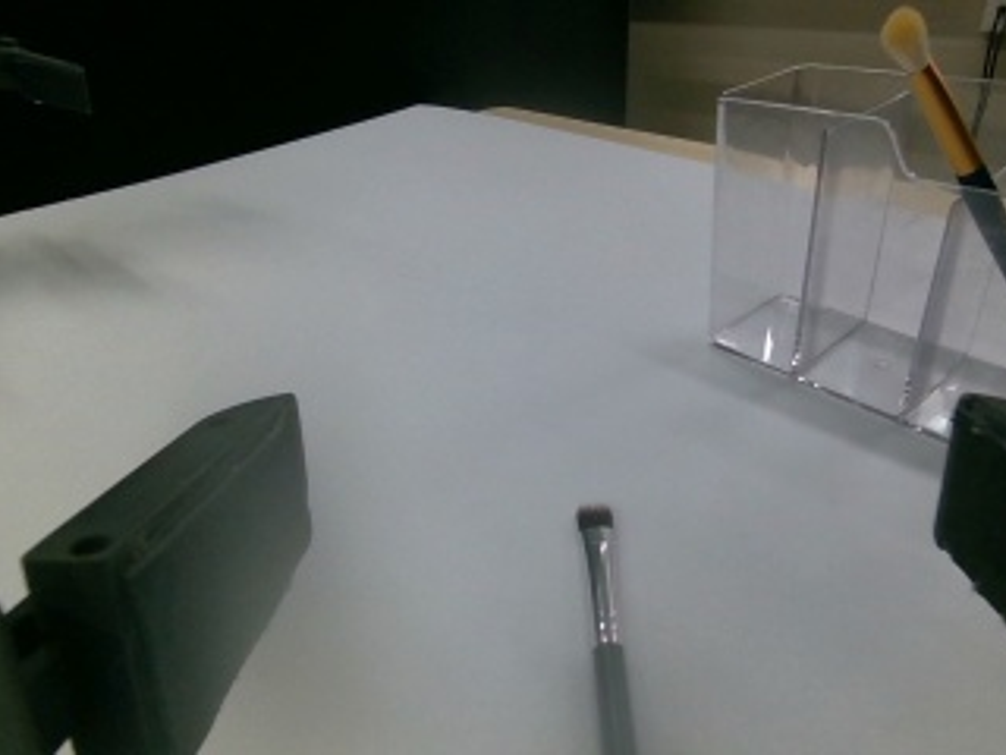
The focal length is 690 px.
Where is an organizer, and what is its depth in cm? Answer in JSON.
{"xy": [862, 297], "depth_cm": 22.3}
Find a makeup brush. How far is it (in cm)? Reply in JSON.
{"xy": [903, 36], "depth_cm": 16.2}
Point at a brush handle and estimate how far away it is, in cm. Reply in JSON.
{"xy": [611, 684], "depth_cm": 15.9}
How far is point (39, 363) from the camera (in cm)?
31.9
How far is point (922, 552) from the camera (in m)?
0.189
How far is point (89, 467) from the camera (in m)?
0.251
